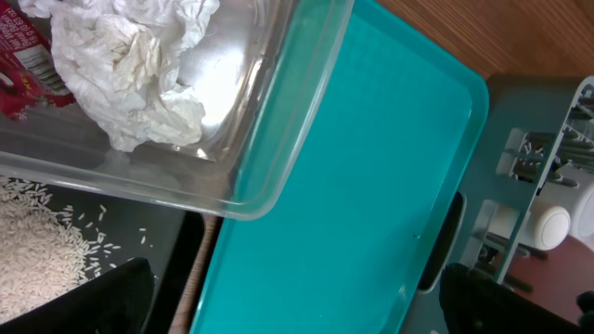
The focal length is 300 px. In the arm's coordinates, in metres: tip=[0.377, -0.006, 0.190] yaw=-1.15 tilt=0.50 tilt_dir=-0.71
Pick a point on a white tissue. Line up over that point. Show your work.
White tissue: at (121, 38)
Spot straight below the gripper: (198, 154)
Error right in the picture ~ -0.046 m
Error up in the picture ~ 0.085 m
Picture right, in the arm's axes = (cos(yaw), sin(yaw)) = (cos(-1.15), sin(-1.15)) = (0.408, -0.913)
Picture up, in the arm's axes = (-sin(yaw), cos(yaw)) = (0.913, 0.408)
Move = error right * picture right + error up * picture up = -0.046 * (0.408, -0.913) + 0.085 * (0.913, 0.408) = (0.059, 0.077) m
Goal = tip + move = (0.377, -0.006) + (0.059, 0.077) = (0.436, 0.071) m
Distance to move = sqrt(0.059**2 + 0.077**2) = 0.097 m
Lined up already (within 0.02 m)? 0.097 >= 0.02, so no
